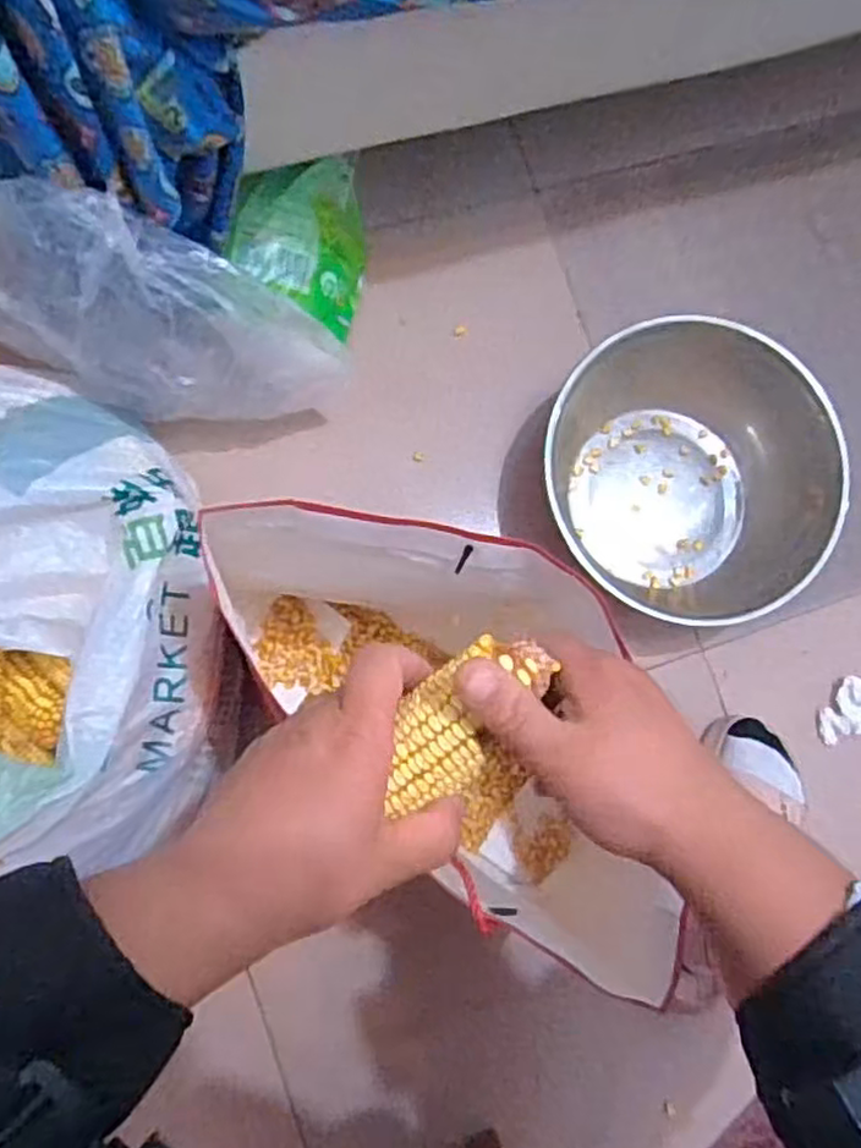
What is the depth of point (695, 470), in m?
0.724
